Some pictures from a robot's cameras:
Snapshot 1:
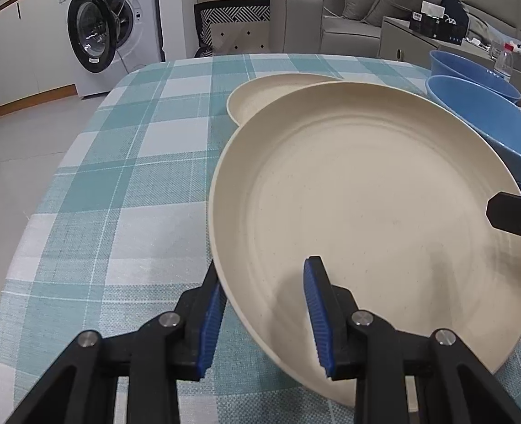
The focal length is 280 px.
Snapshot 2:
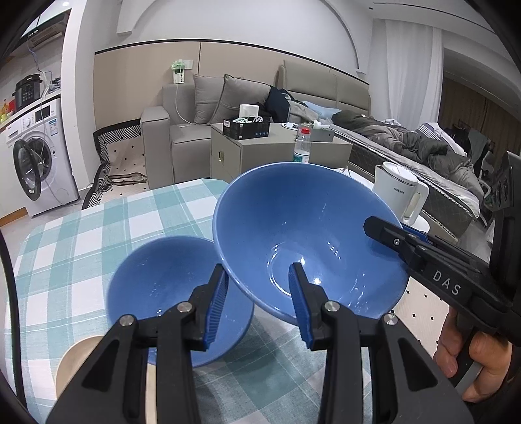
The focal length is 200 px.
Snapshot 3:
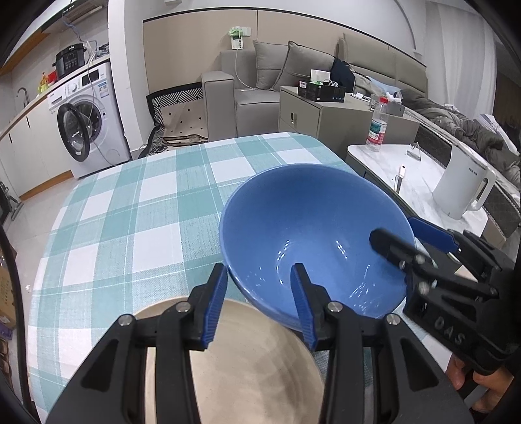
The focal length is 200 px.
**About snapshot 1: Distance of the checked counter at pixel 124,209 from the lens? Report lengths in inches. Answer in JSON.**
{"answer_in": 8.8}

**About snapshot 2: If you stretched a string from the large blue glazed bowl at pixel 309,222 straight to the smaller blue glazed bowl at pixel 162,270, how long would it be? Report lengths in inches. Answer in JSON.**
{"answer_in": 8.0}

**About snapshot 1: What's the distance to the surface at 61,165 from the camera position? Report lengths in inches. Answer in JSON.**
{"answer_in": 10.5}

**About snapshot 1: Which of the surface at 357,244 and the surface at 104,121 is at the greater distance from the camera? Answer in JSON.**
{"answer": "surface at 104,121"}

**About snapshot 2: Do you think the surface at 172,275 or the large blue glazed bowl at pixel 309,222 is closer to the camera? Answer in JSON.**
{"answer": "large blue glazed bowl at pixel 309,222"}

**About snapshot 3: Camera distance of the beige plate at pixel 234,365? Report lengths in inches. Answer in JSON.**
{"answer_in": 5.9}

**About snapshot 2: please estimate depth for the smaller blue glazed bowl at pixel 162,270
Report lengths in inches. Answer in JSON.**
{"answer_in": 9.7}

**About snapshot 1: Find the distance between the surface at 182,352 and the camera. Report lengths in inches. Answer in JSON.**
{"answer_in": 2.8}

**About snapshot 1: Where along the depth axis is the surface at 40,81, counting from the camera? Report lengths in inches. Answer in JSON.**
{"answer_in": 53.3}

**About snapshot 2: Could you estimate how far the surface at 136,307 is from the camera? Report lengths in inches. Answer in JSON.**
{"answer_in": 7.8}

